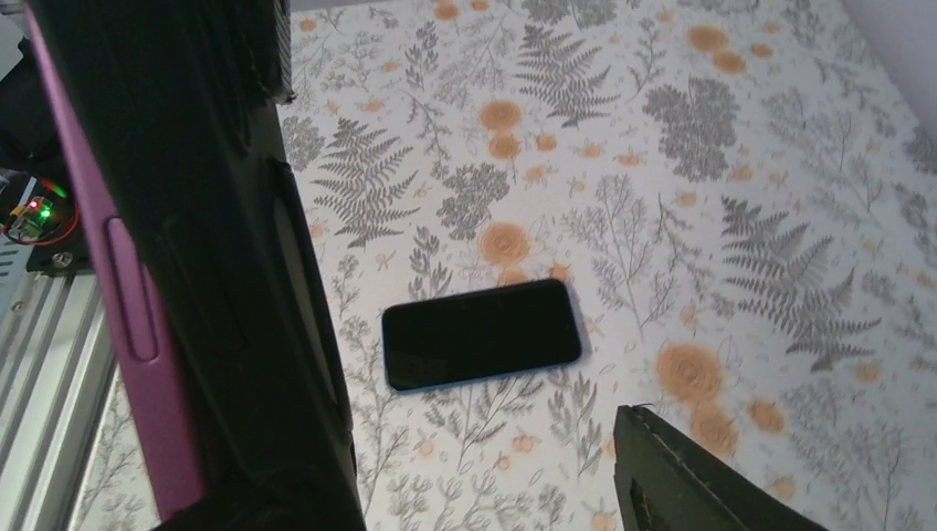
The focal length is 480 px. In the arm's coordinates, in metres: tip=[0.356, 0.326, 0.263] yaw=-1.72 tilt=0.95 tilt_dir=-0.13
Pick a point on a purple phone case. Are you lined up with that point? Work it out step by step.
Purple phone case: pixel (147, 356)
Where the gripper would land if it went straight down: (495, 504)
Gap right in the image ≈ -0.039 m
Gap up in the image ≈ 0.001 m
Image right, in the arm's axes = (cos(yaw), sin(yaw)) = (cos(-1.72), sin(-1.72)) = (-0.149, -0.989)
Image up, in the arm's axes = (-sin(yaw), cos(yaw)) = (0.989, -0.149)
Move = gap right · image right + gap up · image up = -0.039 · (-0.149, -0.989) + 0.001 · (0.989, -0.149) = (0.007, 0.038) m
Goal = tip + move = (0.356, 0.326) + (0.007, 0.038) = (0.363, 0.364) m
Distance to move = √(0.007² + 0.038²) = 0.039 m
Lined up (within 0.02 m)? 0.039 ≥ 0.02, so no
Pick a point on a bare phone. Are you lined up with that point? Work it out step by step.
Bare phone: pixel (502, 331)
Where the gripper would land if it went straight down: (495, 504)
Gap right in the image ≈ 0.007 m
Gap up in the image ≈ 0.116 m
Image right, in the arm's axes = (cos(yaw), sin(yaw)) = (cos(-1.72), sin(-1.72)) = (-0.149, -0.989)
Image up, in the arm's axes = (-sin(yaw), cos(yaw)) = (0.989, -0.149)
Move = gap right · image right + gap up · image up = 0.007 · (-0.149, -0.989) + 0.116 · (0.989, -0.149) = (0.114, -0.024) m
Goal = tip + move = (0.356, 0.326) + (0.114, -0.024) = (0.470, 0.302) m
Distance to move = √(0.114² + (-0.024)²) = 0.116 m
Lined up (within 0.02 m)? 0.116 ≥ 0.02, so no
